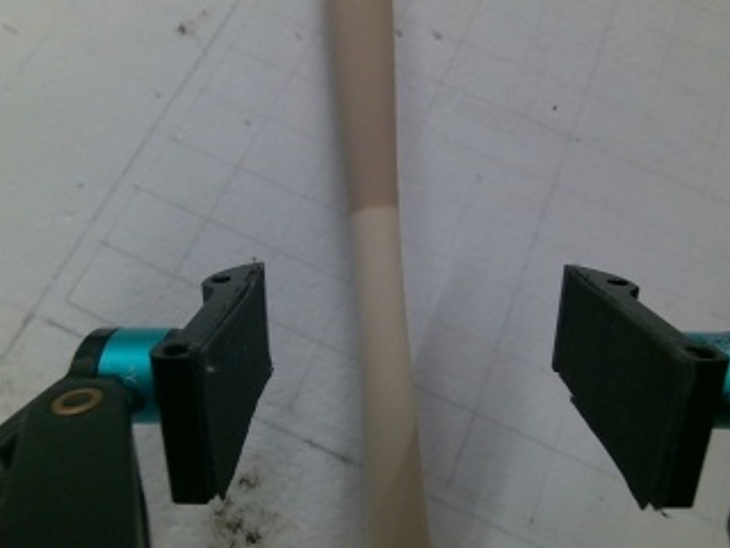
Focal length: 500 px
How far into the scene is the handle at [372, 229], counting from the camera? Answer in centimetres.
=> 15.3 centimetres.
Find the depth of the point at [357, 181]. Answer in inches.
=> 6.2 inches.
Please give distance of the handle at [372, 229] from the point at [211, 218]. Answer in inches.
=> 2.0 inches.
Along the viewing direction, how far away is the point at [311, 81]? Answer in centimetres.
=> 16.8 centimetres.
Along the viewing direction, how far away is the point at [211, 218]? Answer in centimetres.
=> 15.3 centimetres.
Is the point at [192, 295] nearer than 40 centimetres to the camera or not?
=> Yes.
